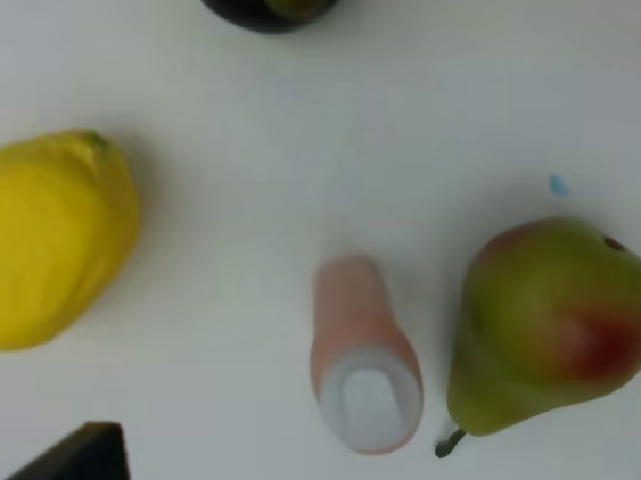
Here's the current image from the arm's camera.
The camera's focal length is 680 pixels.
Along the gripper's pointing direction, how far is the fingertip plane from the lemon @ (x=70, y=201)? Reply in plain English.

For the fingertips to be even with the lemon @ (x=70, y=201), the arm must advance 11.4 centimetres.

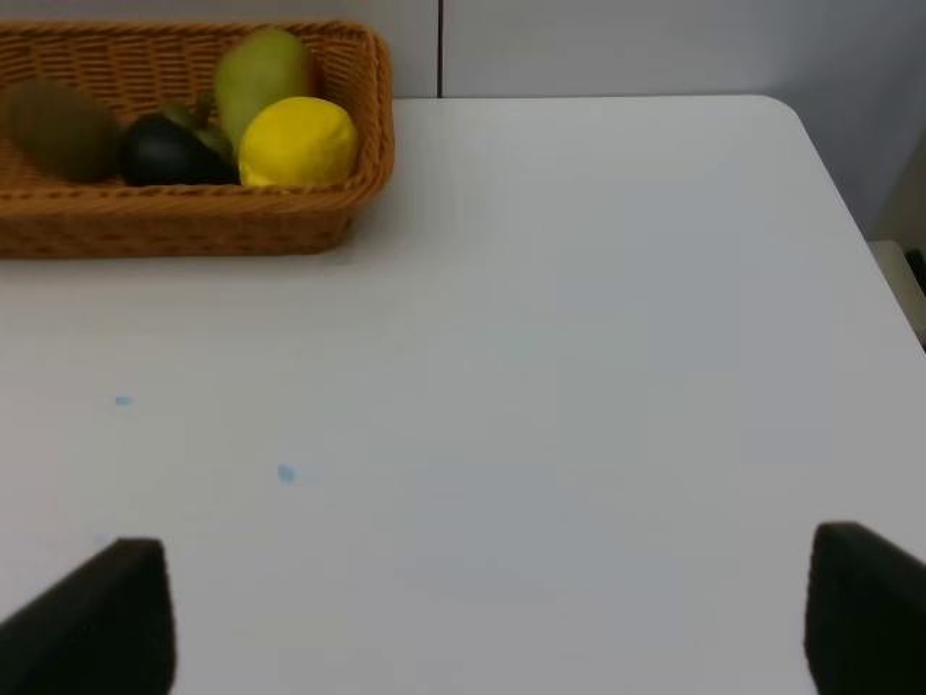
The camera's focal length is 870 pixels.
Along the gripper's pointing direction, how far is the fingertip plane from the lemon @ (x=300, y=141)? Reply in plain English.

For the fingertips to be even with the lemon @ (x=300, y=141), the arm must advance 41.7 centimetres.

